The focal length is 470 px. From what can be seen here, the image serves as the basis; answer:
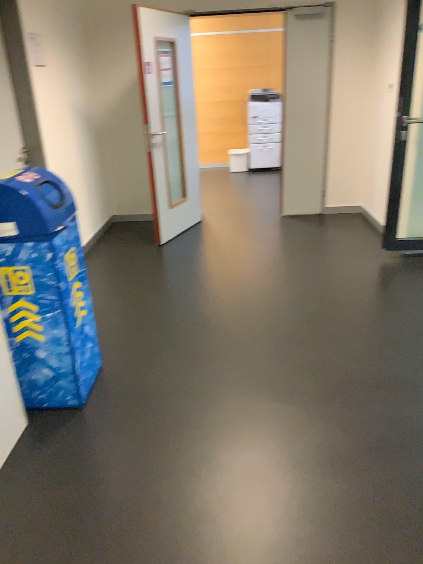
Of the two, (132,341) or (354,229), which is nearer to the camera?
(132,341)

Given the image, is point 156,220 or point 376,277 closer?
point 376,277

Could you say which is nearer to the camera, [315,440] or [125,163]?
[315,440]

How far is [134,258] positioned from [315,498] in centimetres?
288

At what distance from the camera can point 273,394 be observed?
2287mm

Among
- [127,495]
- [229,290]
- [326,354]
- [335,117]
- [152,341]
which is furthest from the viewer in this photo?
[335,117]

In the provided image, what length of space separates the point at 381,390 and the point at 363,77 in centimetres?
311

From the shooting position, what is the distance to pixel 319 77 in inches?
185

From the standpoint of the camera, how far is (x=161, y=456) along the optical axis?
194cm

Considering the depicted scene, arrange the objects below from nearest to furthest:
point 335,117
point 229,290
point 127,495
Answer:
1. point 127,495
2. point 229,290
3. point 335,117

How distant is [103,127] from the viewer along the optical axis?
489 centimetres

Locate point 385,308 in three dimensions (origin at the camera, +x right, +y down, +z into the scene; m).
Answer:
(1.12, 0.21, 3.00)

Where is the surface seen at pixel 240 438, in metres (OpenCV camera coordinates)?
(0.13, 0.70, 2.01)

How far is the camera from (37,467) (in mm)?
1918

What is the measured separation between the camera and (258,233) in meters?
4.68

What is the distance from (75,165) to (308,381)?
10.1 feet

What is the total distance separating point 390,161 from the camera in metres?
3.32

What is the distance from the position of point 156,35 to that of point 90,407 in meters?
3.30

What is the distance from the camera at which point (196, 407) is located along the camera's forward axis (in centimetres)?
222

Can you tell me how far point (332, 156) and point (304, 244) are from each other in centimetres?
124

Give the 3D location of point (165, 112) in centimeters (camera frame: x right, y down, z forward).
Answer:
(-43, -156, 447)

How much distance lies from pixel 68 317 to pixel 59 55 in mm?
2825

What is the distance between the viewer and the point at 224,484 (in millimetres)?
1783
